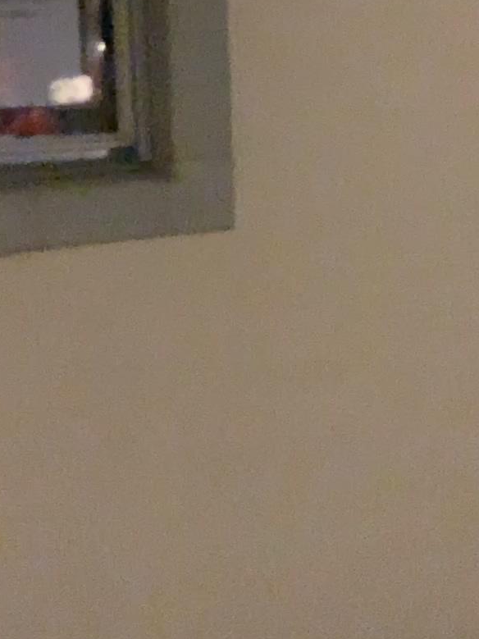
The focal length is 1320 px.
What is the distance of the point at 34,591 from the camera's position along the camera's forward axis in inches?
107

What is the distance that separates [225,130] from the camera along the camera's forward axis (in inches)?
111

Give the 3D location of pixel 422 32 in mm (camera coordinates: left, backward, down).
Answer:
(-436, -3101, -684)

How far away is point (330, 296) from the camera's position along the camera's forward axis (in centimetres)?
306

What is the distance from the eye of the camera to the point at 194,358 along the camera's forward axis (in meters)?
2.87

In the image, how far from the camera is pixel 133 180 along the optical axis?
8.96ft

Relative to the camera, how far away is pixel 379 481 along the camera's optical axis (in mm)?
3213

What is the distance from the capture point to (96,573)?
9.20 feet

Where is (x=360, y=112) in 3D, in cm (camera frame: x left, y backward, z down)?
(-28, -303, -48)

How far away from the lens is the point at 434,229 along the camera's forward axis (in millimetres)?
3209

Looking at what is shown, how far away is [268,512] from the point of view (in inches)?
120
